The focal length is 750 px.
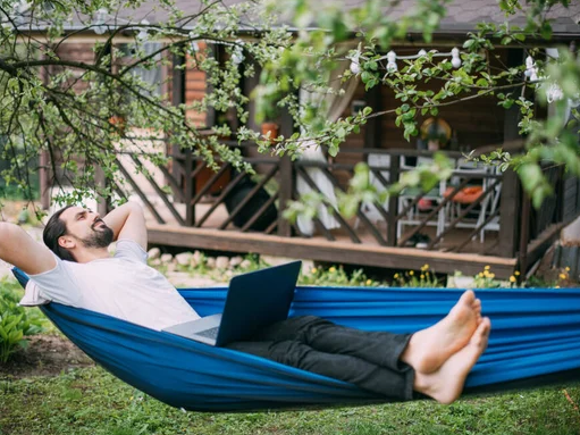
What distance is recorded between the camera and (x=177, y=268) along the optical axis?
22.0 ft

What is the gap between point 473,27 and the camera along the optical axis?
524 centimetres

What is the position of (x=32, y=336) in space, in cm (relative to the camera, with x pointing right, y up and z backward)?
(-157, -72, -455)

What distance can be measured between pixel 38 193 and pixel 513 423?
299 inches

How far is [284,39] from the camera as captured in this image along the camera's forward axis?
4197mm

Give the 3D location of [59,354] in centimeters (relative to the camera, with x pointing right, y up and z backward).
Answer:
(-132, -79, -428)

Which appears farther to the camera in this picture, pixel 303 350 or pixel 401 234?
pixel 401 234

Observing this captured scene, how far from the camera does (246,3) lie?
13.6 ft

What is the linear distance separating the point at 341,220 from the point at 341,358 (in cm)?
403

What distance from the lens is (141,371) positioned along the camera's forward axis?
97.5 inches

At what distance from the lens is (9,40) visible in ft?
13.6

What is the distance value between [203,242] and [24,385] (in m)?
3.00

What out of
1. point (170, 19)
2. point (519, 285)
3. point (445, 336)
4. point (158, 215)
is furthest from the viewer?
point (158, 215)

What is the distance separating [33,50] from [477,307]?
114 inches

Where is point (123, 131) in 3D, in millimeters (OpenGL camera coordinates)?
(-916, 474, -4115)

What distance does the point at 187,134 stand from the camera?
4.23 m

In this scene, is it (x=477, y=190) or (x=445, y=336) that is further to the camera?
(x=477, y=190)

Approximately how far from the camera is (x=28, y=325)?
165 inches

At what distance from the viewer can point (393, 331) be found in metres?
2.69

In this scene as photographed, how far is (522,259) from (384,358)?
3780 millimetres

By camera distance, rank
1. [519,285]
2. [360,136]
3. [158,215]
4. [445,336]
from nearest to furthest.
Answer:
[445,336] < [519,285] < [158,215] < [360,136]

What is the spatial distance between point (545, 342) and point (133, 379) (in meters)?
1.35

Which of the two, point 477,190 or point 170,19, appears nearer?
point 170,19
